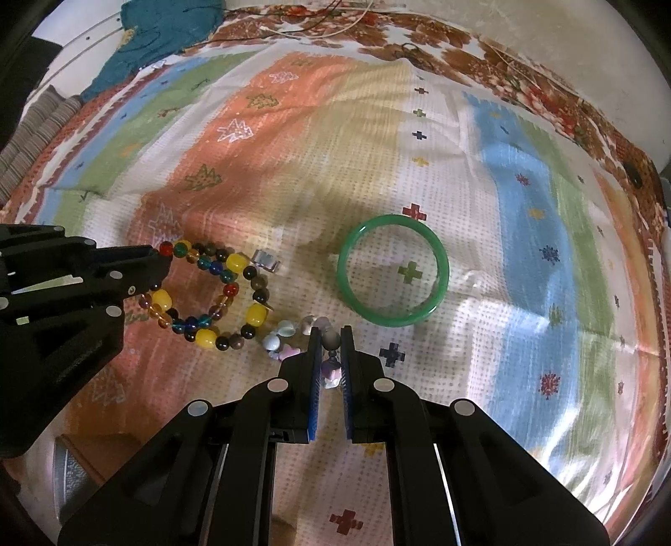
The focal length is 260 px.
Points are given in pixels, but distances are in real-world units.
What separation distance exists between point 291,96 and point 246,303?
0.844ft

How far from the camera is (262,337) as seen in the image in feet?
0.501

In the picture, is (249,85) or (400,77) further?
(400,77)

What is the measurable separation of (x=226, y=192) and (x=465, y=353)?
0.218 meters

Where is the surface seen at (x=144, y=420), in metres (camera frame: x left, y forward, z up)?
(0.131, 0.120, -0.100)

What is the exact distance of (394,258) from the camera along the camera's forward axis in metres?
0.170

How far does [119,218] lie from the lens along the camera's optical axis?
0.169 meters

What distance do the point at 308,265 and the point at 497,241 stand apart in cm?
15.9

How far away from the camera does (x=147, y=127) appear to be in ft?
0.771

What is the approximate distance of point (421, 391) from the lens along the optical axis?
0.459 feet

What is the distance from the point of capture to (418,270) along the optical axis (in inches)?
6.61

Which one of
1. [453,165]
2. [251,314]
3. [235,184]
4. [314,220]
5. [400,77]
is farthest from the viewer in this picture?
[400,77]

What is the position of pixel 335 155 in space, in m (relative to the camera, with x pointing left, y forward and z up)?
(-0.001, 0.215, 0.107)

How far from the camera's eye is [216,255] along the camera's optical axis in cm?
16.8

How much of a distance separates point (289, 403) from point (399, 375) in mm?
92

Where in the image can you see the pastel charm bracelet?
[285, 336]

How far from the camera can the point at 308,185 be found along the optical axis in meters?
0.195

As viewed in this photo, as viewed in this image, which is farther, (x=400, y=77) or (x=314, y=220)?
(x=400, y=77)
